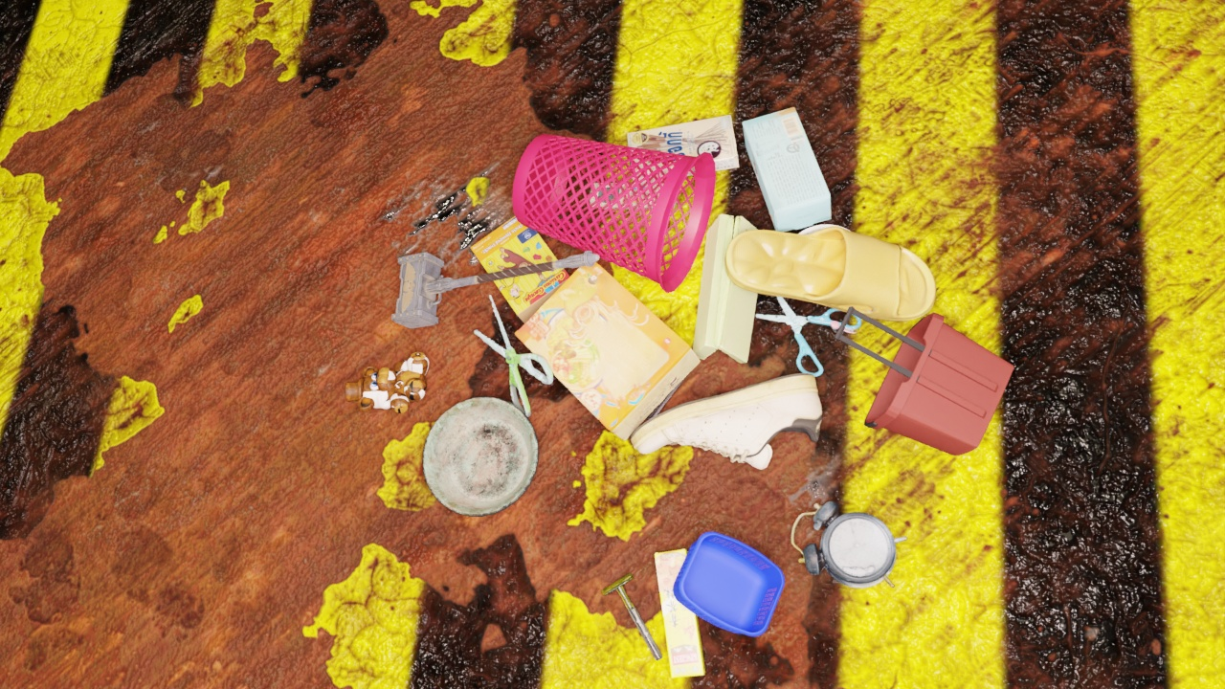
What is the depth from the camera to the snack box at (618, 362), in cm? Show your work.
Opposite edges: (552, 293), (663, 404)
Physical size parallel to the image plane ≈ 20.3 cm
Size in the image = √((663 - 552)² + (404 - 293)²) = 157 px
Focal length ≈ 880 px
Depth = focal length × physical size / size in the image = 880 × 20.3 / 157 = 113.8 cm
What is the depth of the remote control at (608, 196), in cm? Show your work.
Opposite edges: (590, 193), (654, 204)
Physical size parallel to the image plane ≈ 9.1 cm
Size in the image = √((654 - 590)² + (204 - 193)²) = 65 px
Depth = focal length × physical size / size in the image = 880 × 9.1 / 65 = 123.2 cm
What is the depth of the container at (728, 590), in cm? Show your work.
Opposite edges: (681, 566), (776, 606)
Physical size parallel to the image plane ≈ 12.1 cm
Size in the image = √((776 - 681)² + (606 - 566)²) = 103 px
Depth = focal length × physical size / size in the image = 880 × 12.1 / 103 = 103.4 cm
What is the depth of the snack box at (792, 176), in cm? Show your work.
Opposite edges: (767, 113), (807, 226)
Physical size parallel to the image plane ≈ 16.0 cm
Size in the image = √((807 - 767)² + (226 - 113)²) = 120 px
Depth = focal length × physical size / size in the image = 880 × 16.0 / 120 = 117.3 cm
